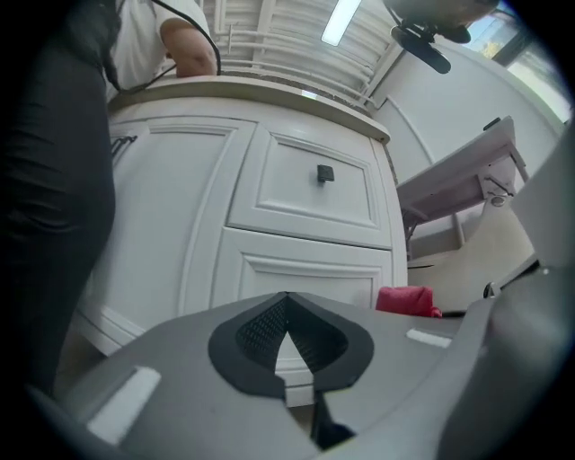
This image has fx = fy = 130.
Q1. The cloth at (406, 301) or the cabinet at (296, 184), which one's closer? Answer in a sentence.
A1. Comparing the cabinet at (296, 184) and the cloth at (406, 301), the smaller distance from the camera belongs to the cloth.

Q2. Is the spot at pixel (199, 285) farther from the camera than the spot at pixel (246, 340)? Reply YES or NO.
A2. YES

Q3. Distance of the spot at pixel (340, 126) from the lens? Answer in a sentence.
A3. The camera depth at the spot at pixel (340, 126) is 29.0 cm.

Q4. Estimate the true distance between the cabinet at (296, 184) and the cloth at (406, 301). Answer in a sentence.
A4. A string stretched from the cabinet at (296, 184) to the cloth at (406, 301) would measure 22.9 cm.

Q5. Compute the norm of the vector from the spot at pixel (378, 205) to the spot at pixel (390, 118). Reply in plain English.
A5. Straight-line distance, the spot at pixel (378, 205) to the spot at pixel (390, 118): 186.6 cm.

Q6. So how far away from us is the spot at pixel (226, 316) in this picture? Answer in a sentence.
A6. The camera depth at the spot at pixel (226, 316) is 6.6 cm.

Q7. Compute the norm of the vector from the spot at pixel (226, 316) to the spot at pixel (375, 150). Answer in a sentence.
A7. The 3D distance between the spot at pixel (226, 316) and the spot at pixel (375, 150) comes to 43.7 cm.

